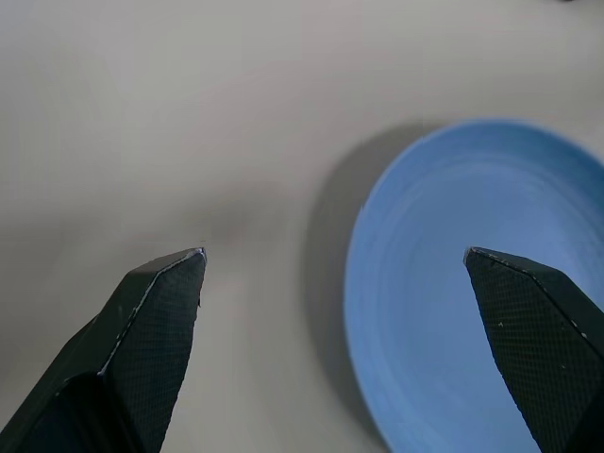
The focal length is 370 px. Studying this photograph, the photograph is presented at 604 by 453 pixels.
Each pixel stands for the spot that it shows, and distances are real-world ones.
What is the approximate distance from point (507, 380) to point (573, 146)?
0.180 m

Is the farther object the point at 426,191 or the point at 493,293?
the point at 426,191

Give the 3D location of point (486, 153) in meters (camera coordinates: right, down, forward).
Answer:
(0.103, -0.042, 0.206)

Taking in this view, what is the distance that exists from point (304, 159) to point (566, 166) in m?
0.151

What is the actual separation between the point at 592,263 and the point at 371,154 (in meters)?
0.145

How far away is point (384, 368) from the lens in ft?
0.536

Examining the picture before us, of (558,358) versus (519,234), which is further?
(519,234)

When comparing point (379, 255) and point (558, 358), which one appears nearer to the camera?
point (558, 358)

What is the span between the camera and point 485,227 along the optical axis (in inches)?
8.00

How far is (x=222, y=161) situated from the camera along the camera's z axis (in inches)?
7.13

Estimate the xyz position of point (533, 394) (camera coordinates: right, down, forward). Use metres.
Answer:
(0.047, 0.034, 0.074)

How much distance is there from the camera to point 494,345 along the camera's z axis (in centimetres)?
8.9

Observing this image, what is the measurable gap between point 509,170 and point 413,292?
9.6 centimetres

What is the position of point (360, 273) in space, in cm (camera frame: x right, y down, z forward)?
(2.6, 2.0, 16.7)

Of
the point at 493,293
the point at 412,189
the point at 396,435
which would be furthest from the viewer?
the point at 412,189

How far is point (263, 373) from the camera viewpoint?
6.34 inches

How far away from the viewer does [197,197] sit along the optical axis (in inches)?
6.84

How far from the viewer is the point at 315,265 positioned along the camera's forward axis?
0.181m

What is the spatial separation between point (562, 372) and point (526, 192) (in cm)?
17.6

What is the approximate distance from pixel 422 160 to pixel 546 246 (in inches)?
3.68

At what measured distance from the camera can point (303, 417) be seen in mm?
162

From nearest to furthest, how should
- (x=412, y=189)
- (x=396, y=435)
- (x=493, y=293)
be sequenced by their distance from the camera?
1. (x=493, y=293)
2. (x=396, y=435)
3. (x=412, y=189)

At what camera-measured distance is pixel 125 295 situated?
2.74 inches
